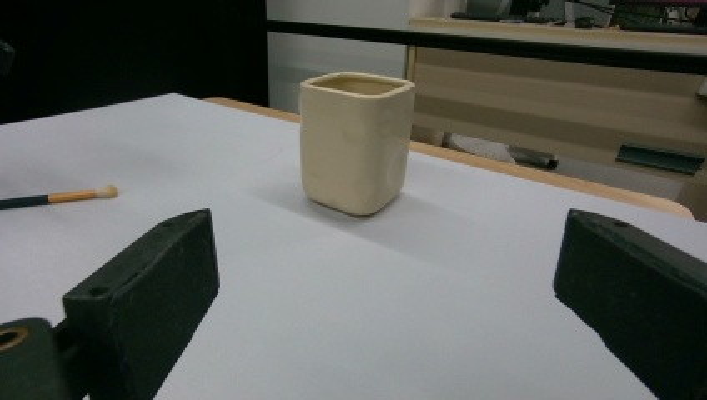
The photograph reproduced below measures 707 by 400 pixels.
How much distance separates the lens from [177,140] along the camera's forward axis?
0.470 meters

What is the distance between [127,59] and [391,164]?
1.416 m

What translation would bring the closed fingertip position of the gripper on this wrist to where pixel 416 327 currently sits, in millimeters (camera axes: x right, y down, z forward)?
(28, 68, 100)

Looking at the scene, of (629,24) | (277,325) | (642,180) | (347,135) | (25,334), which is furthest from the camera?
(642,180)

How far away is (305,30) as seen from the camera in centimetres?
129.6

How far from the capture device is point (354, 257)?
10.61 inches

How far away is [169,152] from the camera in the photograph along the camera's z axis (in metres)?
0.435

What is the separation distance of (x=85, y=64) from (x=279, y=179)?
4.119ft

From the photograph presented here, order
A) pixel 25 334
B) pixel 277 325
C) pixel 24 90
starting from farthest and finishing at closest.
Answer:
pixel 24 90
pixel 277 325
pixel 25 334

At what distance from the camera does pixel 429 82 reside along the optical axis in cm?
146.4

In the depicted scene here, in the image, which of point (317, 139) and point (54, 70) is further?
point (54, 70)

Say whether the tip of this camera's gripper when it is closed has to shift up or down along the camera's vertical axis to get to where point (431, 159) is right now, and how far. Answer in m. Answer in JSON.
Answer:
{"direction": "up", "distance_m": 0.057}

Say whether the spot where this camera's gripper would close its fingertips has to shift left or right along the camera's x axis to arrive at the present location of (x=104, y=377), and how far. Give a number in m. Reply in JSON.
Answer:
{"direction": "left", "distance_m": 0.051}

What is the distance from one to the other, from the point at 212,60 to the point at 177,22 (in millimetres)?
203

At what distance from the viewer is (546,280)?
0.830 ft

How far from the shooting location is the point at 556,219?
1.087ft

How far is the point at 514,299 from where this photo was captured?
0.237 metres

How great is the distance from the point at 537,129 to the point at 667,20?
0.632 metres

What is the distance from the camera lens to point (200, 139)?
0.478 metres

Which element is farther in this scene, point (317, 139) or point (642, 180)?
point (642, 180)

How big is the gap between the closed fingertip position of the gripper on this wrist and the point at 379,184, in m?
0.193

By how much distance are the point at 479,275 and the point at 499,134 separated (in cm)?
128.1

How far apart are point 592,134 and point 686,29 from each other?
0.408 meters

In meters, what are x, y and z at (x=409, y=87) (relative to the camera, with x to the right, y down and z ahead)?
(0.046, -0.092, 0.297)

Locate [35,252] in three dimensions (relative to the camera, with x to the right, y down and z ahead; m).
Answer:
(-0.227, 0.038, 0.258)

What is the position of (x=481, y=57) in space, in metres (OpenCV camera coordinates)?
(0.468, -0.519, 1.317)

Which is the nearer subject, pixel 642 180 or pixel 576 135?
pixel 576 135
